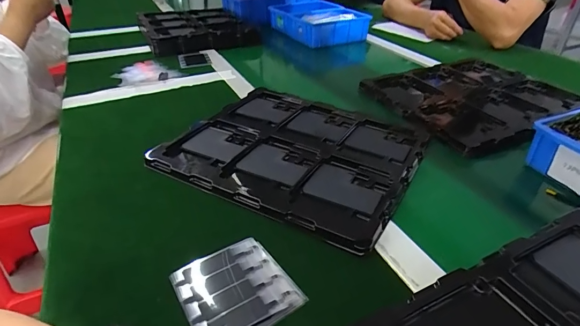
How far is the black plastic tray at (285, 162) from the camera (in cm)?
51.1
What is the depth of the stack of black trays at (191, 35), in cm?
94.8
